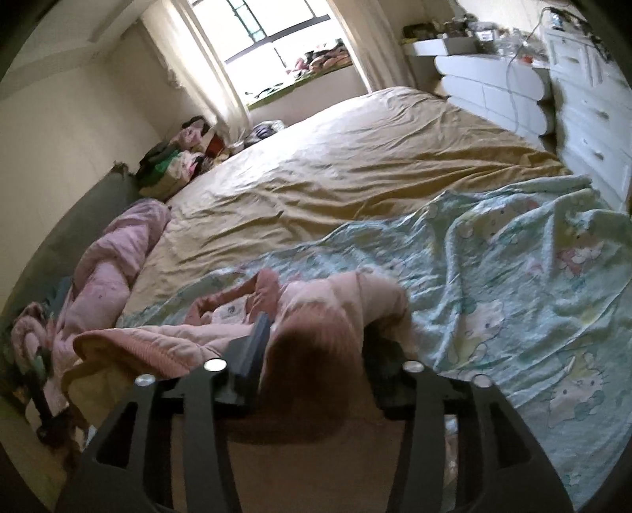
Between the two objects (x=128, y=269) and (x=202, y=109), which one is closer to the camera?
(x=128, y=269)

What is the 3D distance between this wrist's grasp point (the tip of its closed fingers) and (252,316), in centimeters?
27.2

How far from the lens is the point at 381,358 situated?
82 millimetres

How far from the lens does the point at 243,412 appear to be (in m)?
0.061

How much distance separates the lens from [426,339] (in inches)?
10.16

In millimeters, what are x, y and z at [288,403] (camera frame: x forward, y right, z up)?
(85, -10, -58)

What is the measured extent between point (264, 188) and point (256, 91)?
7.589 ft

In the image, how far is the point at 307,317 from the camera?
8.6cm

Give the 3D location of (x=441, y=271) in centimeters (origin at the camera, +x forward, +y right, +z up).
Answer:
(30.5, 17.8, -1.7)

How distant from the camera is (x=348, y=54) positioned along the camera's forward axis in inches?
70.55

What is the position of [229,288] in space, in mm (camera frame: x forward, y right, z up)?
(518, -189, -64)

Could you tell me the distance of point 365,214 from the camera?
1.524ft

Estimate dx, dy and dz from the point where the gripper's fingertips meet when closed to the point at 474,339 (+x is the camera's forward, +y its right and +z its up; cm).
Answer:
(9.9, 18.8, -5.7)

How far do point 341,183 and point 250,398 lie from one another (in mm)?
572

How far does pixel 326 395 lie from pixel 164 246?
115.0cm

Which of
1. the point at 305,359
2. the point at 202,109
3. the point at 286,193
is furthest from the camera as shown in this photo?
the point at 202,109

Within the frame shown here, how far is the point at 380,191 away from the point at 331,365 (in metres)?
0.458

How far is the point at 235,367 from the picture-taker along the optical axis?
0.075 m

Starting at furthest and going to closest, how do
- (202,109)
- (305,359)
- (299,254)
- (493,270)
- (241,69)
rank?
1. (241,69)
2. (202,109)
3. (299,254)
4. (493,270)
5. (305,359)

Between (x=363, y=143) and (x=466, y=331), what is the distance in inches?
25.49

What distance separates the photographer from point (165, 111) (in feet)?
6.818

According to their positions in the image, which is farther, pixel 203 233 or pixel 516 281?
pixel 203 233

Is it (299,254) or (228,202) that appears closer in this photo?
(299,254)

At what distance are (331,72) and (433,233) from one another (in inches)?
98.20

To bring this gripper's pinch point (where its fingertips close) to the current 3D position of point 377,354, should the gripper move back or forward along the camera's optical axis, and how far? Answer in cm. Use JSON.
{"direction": "back", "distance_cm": 4.5}

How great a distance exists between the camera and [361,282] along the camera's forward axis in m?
0.106

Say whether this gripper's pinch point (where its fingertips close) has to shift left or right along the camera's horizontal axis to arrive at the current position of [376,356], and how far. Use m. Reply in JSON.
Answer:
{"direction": "right", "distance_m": 0.022}
